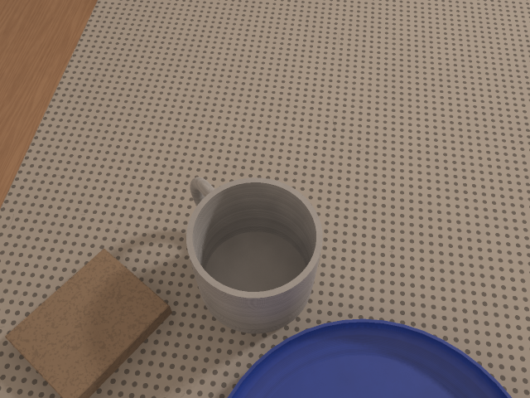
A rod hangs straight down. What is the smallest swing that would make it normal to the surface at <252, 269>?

0°.

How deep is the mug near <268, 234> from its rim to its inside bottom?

7.4 cm.

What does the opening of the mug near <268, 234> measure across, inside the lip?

8.7 cm.

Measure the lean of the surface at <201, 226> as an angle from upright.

0°.

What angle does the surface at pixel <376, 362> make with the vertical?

90°.

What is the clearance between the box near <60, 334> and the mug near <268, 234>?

2.5 cm.

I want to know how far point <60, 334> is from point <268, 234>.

18.1 cm.

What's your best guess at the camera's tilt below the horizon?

58°.

